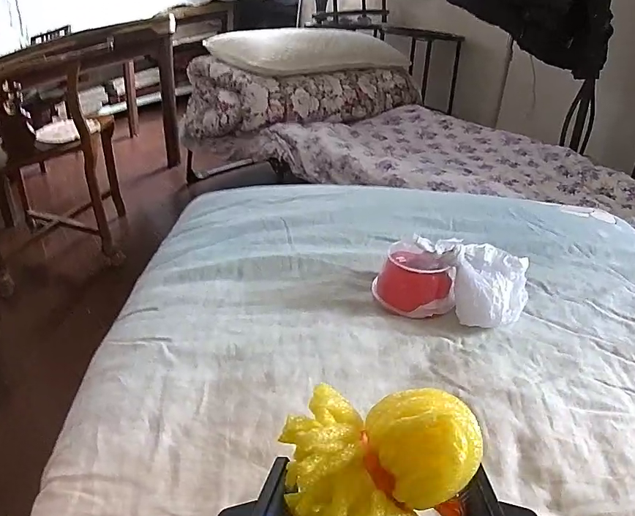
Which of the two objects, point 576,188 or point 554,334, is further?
point 576,188

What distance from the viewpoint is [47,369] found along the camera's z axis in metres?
0.946

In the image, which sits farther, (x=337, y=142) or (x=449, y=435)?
(x=337, y=142)

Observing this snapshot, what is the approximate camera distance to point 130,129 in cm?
262.0

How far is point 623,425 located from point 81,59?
1.338 m

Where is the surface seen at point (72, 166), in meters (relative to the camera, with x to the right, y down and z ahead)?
(-1.394, -0.584, 2.273)

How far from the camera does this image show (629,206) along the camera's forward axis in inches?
36.48

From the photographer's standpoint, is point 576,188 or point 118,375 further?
point 576,188

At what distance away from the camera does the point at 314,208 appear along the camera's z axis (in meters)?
0.393

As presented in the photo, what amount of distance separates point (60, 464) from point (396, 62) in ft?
5.709

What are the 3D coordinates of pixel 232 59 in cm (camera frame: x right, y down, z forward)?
(-29.1, -66.1, 137.1)

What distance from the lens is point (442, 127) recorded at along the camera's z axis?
1460mm

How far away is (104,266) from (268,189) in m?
1.100

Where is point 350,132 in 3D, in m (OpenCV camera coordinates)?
(0.094, -0.405, 1.405)

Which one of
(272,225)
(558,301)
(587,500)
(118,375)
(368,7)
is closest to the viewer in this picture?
(587,500)

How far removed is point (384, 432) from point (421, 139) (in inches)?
55.79

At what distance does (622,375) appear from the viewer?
0.728 feet

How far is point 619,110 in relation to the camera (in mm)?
1239

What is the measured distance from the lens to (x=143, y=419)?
0.203m

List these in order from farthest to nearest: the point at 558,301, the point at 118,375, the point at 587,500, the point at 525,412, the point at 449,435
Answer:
the point at 558,301, the point at 118,375, the point at 525,412, the point at 587,500, the point at 449,435

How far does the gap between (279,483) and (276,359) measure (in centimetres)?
14.5

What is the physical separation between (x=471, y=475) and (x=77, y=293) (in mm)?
1354

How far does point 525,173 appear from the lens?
1127 millimetres
